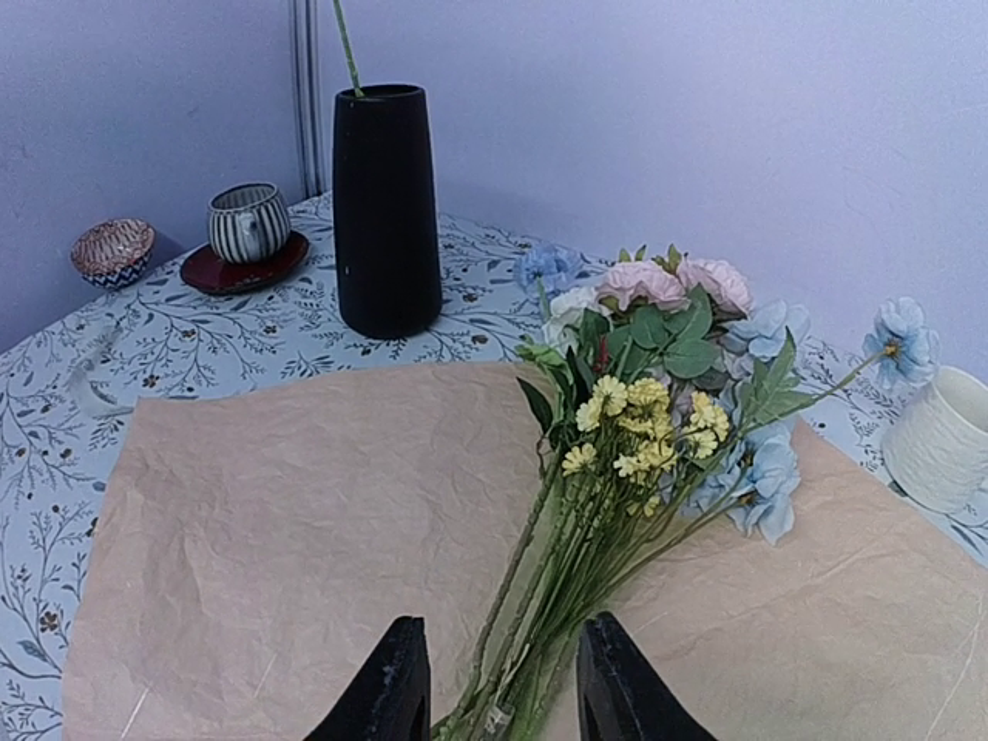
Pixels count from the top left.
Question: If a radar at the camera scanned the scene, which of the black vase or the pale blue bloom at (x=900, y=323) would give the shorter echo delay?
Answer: the pale blue bloom

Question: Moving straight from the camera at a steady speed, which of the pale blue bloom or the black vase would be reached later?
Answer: the black vase

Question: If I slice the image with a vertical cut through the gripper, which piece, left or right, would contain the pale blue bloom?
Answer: right

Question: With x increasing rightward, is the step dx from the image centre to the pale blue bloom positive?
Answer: yes

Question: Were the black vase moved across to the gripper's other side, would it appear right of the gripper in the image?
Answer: yes

